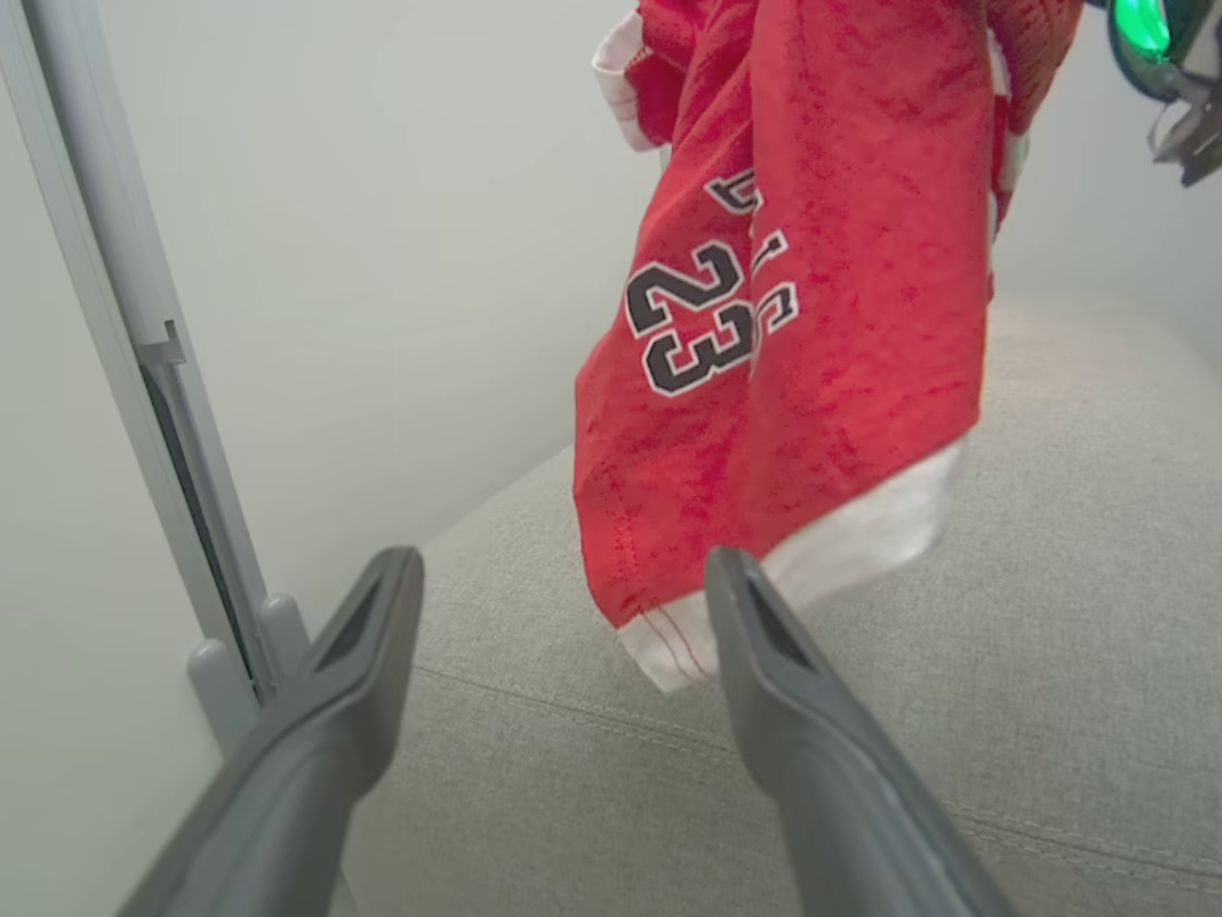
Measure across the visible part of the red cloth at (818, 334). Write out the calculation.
Physical size: about 8.6 cm
Edges: (621, 304), (981, 360)
Size in pixels = sqrt((981 - 621)^2 + (360 - 304)^2) = 364 px
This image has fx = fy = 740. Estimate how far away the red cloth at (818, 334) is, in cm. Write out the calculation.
Depth = focal length * physical size / size in pixels = 740 * 8.6 / 364 = 17.5 cm
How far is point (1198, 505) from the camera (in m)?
0.39
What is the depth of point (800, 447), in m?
0.16
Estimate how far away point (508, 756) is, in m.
0.36
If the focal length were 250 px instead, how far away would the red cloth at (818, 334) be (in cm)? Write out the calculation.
Depth = focal length * physical size / size in pixels = 250 * 8.6 / 364 = 5.9 cm
